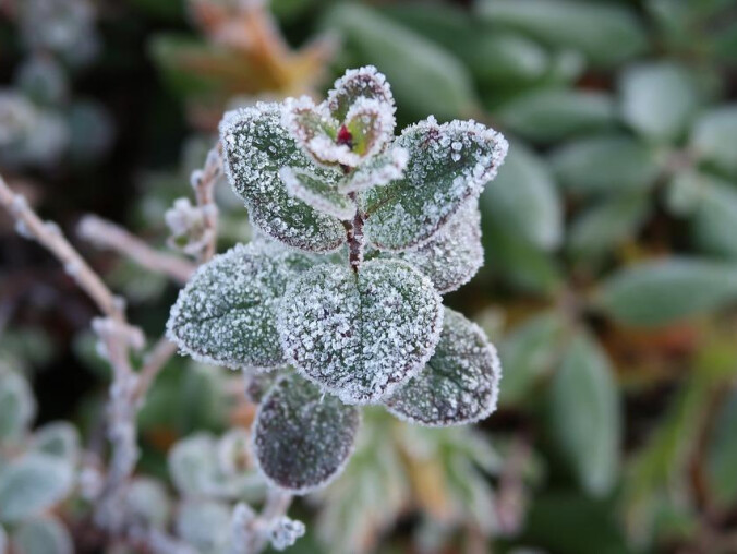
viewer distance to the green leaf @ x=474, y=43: 0.248 metres
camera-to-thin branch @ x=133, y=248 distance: 0.161 metres
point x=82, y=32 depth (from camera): 0.245 metres
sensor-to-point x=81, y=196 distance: 0.259 metres
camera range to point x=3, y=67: 0.262 metres
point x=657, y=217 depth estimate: 0.264 metres
